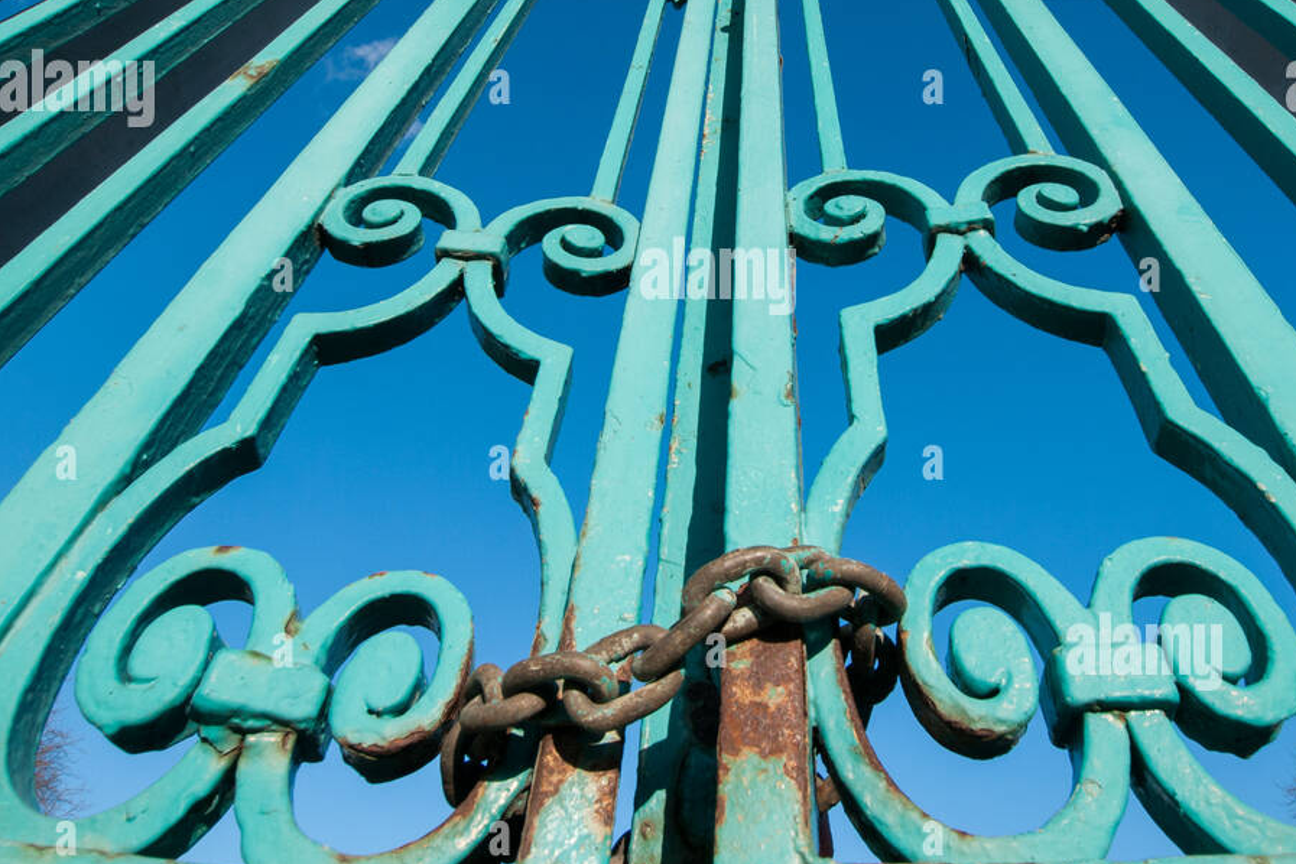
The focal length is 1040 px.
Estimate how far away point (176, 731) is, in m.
0.462
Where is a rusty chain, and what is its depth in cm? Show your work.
Location: (666, 655)
Edges: (444, 733), (892, 580)
Size in pixels = √((892 − 444)² + (733 − 580)²) = 473 px
Real size ≈ 20.0 cm
Distance = focal length × real size ÷ size in pixels = 1040 × 20.0 ÷ 473 = 44.0 cm
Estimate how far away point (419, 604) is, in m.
0.490
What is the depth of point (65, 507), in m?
0.533
